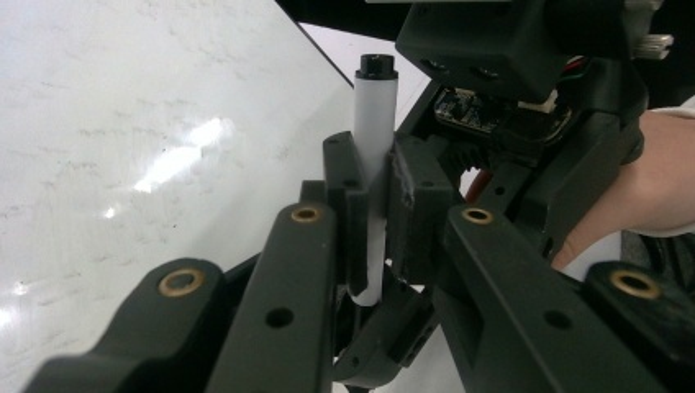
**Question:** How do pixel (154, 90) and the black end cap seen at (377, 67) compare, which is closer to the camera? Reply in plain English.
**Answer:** Closer: the black end cap seen at (377, 67)

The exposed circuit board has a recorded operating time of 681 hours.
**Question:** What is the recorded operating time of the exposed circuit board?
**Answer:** 681 hours

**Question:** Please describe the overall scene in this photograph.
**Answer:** A black gripper holds a white, pen-like cylinder with a black end between its two jaws, above a glossy, pale surface with faint dark marks. Other black mechanical parts and an exposed circuit board are visible nearby. Part of a person's arm appears on the right side.

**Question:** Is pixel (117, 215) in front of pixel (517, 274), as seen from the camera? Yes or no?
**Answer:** No

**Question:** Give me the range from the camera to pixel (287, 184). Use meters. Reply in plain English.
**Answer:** About 0.234 metres.

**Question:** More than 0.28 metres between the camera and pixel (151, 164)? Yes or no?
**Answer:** No

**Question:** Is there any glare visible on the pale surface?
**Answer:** Yes, bright reflections of light appear on the left side of the glossy surface.

